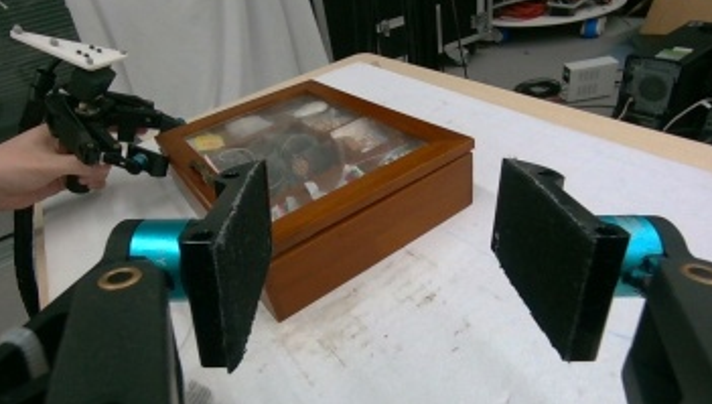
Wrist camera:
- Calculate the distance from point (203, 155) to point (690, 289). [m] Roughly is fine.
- 0.41 meters
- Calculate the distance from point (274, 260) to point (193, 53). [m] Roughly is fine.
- 1.68 meters
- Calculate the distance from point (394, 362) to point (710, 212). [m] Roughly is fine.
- 0.27 meters
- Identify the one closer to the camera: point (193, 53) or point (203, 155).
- Point (203, 155)
